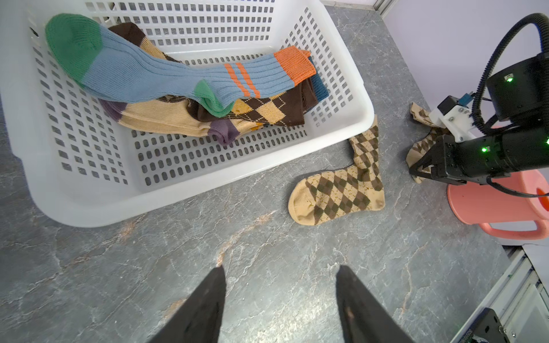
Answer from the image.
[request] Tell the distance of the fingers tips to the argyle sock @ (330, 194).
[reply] Approximately 23.8 centimetres.
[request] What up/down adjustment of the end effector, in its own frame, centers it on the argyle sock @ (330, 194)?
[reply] Down: 9.0 centimetres.
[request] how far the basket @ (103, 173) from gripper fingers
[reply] Approximately 20.4 centimetres.
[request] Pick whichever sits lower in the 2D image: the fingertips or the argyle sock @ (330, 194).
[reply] The fingertips.
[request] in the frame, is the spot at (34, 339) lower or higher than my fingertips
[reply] Lower.
